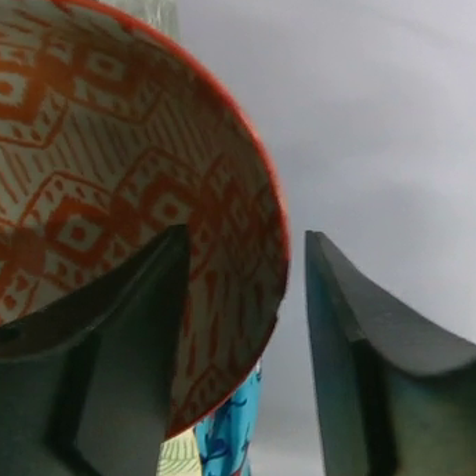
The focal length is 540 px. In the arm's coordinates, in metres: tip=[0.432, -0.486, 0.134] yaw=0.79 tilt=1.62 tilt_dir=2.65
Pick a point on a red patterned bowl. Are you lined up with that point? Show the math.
Red patterned bowl: at (22, 131)
Where the gripper would land if lowered straight down: (59, 260)
Offset right in the picture: about -0.037 m
Offset up in the picture: about 0.008 m
Picture right, in the arm's axes = (cos(yaw), sin(yaw)) = (cos(0.79), sin(0.79)) = (0.704, 0.710)
Picture up, in the arm's axes = (-sin(yaw), cos(yaw)) = (-0.710, 0.704)
Move = offset right * picture right + offset up * picture up = -0.037 * (0.704, 0.710) + 0.008 * (-0.710, 0.704) = (-0.032, -0.021) m
Target = tip + move = (0.432, -0.486) + (-0.032, -0.021) = (0.400, -0.507) m
Distance to move = sqrt((-0.032)^2 + (-0.021)^2) = 0.038 m
Lined up (within 0.02 m)? 0.038 >= 0.02, so no
